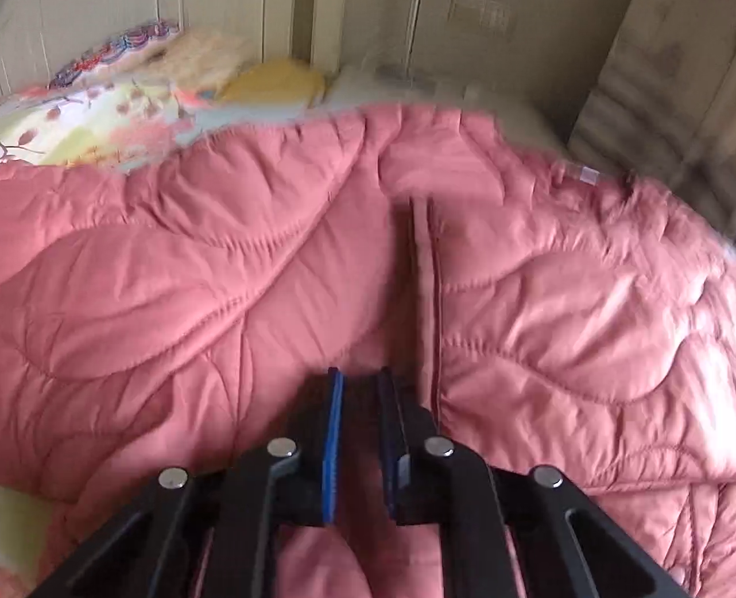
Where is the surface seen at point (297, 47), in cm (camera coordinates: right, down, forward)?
(-17.9, -65.1, 73.7)

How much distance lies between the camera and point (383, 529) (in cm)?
8.6

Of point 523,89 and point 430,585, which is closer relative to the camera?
point 430,585

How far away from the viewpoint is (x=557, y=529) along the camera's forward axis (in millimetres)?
52

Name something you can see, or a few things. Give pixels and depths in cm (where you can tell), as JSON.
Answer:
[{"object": "flower-printed bedsheet", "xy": [72, 117]}, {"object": "pink quilted garment", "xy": [256, 272], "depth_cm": 13.2}]

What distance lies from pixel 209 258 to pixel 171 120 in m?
0.212

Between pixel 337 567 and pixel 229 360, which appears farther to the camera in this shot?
pixel 229 360

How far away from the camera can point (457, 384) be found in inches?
4.74

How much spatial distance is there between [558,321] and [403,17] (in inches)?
34.83

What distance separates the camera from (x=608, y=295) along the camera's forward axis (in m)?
0.156

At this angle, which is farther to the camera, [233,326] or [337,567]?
[233,326]

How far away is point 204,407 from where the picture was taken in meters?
0.097

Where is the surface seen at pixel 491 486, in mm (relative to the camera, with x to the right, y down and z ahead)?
(26, 40, 65)

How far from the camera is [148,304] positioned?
0.106 metres

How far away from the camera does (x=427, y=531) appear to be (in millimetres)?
85

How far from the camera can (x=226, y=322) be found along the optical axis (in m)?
0.117

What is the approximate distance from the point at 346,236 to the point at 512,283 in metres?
0.077

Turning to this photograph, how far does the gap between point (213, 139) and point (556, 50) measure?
96.9cm
